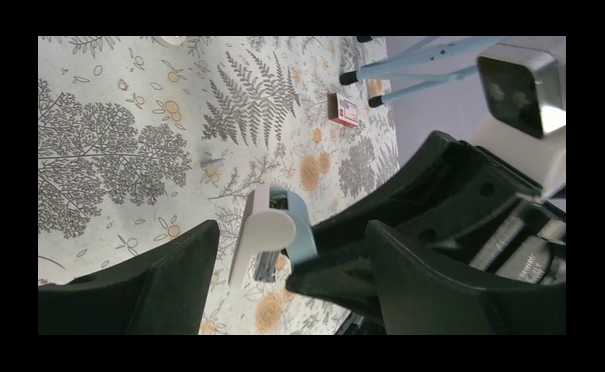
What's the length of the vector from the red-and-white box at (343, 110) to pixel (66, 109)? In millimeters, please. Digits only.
334
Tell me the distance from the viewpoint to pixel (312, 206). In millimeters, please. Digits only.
386
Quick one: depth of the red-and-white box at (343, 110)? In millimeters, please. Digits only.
432
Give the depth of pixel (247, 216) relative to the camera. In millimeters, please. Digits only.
144
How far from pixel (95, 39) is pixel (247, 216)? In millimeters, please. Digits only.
157
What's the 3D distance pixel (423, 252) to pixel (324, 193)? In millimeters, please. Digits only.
315
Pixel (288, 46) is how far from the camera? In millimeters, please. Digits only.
354
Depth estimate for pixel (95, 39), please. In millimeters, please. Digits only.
185
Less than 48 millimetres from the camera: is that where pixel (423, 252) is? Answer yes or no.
no
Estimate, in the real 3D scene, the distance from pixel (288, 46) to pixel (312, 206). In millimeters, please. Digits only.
200
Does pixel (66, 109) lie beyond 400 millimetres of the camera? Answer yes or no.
no
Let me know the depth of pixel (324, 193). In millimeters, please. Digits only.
413
